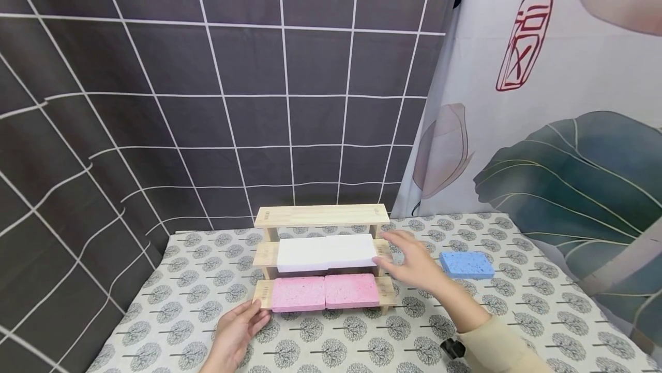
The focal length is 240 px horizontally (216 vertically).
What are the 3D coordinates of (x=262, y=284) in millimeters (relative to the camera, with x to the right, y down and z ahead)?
(-141, 235, 527)

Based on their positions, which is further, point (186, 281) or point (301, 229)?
point (301, 229)

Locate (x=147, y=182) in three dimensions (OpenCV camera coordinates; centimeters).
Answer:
(-43.3, -0.9, 58.4)

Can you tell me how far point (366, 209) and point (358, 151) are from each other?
0.158 meters

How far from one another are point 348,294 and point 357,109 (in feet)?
1.425

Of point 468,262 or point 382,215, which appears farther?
point 468,262

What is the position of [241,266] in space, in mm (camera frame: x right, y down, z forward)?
(-219, 227, 621)

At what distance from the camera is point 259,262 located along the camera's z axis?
51.3 centimetres

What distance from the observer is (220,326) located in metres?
0.431

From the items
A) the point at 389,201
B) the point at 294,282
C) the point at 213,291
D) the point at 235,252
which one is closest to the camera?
the point at 294,282

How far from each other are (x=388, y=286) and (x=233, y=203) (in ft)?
1.478

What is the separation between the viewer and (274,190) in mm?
658

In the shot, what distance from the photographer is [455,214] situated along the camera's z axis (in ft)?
2.524

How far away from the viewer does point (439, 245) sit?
2.207 feet

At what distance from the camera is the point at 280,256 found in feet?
1.587

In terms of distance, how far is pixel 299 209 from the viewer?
1.898 feet

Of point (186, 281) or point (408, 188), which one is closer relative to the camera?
point (186, 281)

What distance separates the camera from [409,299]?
545mm

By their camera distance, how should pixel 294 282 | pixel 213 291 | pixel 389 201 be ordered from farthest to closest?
pixel 389 201 → pixel 213 291 → pixel 294 282

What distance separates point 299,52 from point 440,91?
12.91 inches

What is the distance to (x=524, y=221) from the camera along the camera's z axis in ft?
2.290

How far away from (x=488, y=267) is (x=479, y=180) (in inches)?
10.38

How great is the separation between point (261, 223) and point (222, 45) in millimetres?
383
